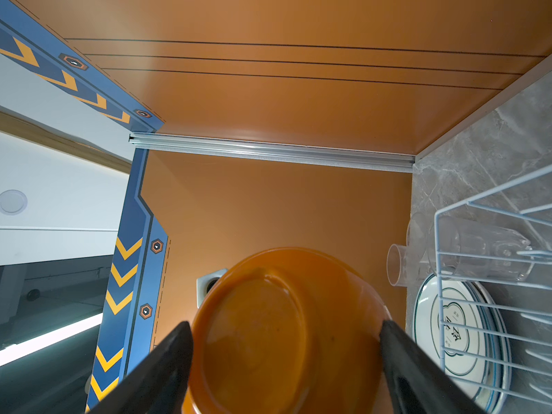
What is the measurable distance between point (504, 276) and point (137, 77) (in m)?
0.732

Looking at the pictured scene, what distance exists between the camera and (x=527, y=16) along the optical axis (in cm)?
25.4

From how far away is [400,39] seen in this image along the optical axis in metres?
0.311

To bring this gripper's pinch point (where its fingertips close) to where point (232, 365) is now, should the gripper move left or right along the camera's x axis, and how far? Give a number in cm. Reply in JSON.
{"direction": "left", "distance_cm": 2.0}

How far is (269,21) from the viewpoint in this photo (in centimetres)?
31.9

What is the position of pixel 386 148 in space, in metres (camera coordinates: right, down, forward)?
(0.327, -0.164, 0.668)

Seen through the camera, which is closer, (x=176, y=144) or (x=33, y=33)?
(x=33, y=33)

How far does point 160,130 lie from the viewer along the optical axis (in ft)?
2.573

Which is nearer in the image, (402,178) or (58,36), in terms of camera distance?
(58,36)

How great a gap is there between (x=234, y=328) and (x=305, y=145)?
2.244 ft

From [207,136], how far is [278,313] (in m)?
0.771

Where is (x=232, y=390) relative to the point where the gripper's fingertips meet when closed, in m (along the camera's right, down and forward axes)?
(-0.019, 0.015, -0.008)

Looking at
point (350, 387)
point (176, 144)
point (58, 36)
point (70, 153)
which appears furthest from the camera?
point (70, 153)

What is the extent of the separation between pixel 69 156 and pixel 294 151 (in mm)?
1852

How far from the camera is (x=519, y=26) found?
0.266m

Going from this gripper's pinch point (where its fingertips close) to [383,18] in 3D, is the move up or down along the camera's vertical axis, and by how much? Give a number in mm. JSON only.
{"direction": "up", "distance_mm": 276}

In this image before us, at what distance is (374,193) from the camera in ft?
2.371

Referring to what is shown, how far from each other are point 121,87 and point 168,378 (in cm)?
65.2

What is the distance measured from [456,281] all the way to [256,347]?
1.337 ft

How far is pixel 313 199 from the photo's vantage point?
2.460 feet

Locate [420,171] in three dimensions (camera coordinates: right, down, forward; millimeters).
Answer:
(387, -90, 603)

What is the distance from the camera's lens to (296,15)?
0.303 m

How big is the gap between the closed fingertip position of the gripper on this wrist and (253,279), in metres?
0.023

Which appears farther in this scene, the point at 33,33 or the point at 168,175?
the point at 168,175

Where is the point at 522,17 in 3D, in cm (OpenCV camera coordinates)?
(29.3, -21.1, 25.6)

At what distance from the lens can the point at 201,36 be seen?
36.5cm

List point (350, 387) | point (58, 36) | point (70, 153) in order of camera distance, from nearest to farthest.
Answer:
1. point (350, 387)
2. point (58, 36)
3. point (70, 153)
